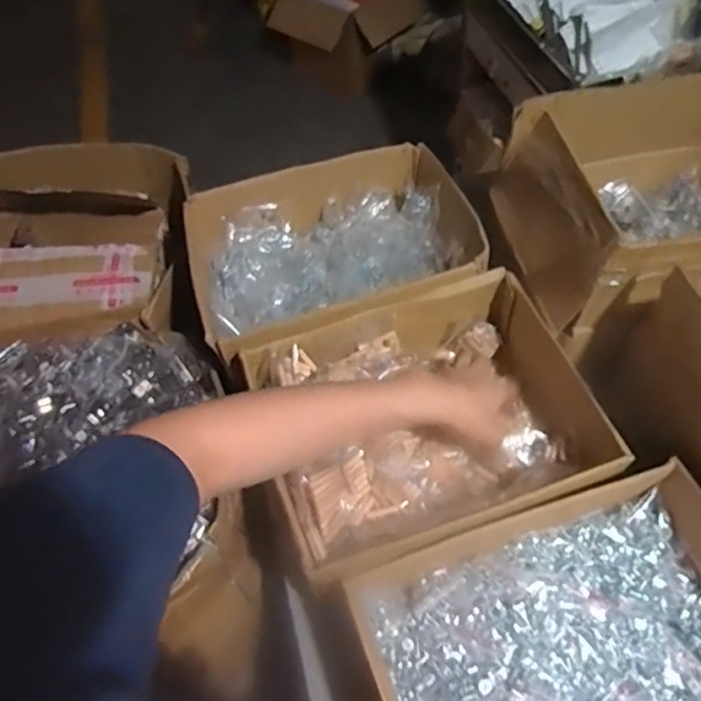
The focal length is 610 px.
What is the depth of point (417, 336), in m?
0.572
